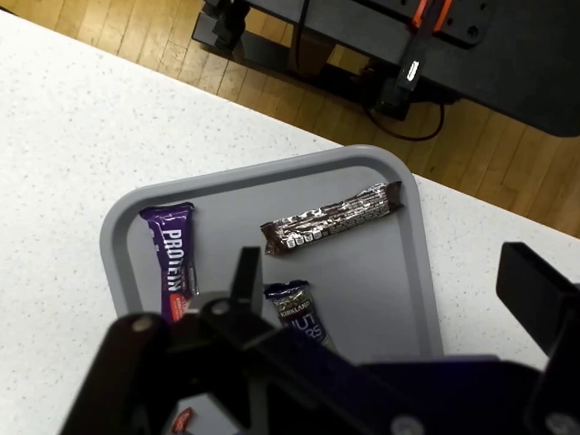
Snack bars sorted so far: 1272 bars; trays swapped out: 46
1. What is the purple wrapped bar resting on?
On the grey tray.
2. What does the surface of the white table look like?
It is white with small darker speckles scattered across it.
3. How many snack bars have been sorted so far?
So far, 1272 bars have been sorted.
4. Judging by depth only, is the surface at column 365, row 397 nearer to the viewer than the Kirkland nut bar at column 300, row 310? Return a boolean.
True
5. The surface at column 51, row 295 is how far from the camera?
17.3 inches.
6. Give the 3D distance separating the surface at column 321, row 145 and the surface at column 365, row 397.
14.4 inches.
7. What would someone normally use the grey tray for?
It is normally used for holding or carrying things such as food.
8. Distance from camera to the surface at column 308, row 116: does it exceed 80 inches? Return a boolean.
False
